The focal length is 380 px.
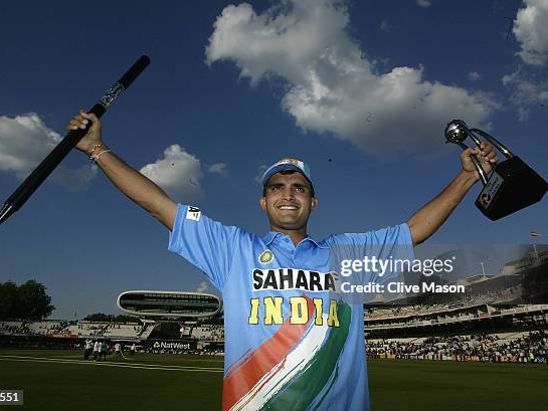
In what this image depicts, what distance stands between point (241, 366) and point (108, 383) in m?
17.8

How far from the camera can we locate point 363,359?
3.01m

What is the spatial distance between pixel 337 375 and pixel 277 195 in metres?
1.52

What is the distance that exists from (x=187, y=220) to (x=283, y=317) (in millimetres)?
1112

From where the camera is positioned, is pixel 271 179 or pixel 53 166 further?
pixel 271 179

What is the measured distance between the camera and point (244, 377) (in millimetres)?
2763

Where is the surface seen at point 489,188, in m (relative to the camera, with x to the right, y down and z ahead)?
(1.69, -0.13, 2.99)

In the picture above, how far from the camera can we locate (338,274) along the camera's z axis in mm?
3153

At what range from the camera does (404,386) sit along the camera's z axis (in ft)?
63.2

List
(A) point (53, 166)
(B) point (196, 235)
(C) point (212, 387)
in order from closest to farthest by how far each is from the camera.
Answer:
(A) point (53, 166) → (B) point (196, 235) → (C) point (212, 387)

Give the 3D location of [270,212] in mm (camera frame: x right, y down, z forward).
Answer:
(-26, 63, 3309)

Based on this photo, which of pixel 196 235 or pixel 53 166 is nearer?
pixel 53 166

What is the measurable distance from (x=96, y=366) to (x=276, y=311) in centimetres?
2919

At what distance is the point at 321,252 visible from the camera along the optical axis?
10.6 ft

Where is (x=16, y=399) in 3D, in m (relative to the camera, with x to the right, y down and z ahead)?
(-8.48, 6.40, 12.54)

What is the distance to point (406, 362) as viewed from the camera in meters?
44.4

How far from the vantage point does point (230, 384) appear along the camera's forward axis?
2.80m

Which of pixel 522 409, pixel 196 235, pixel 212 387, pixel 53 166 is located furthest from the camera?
pixel 212 387

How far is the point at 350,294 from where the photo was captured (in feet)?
10.2

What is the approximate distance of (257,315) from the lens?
2855 millimetres

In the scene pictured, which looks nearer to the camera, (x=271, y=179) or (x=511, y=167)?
(x=511, y=167)

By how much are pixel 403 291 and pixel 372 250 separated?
0.43 meters

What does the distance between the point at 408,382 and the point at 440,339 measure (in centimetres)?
5001
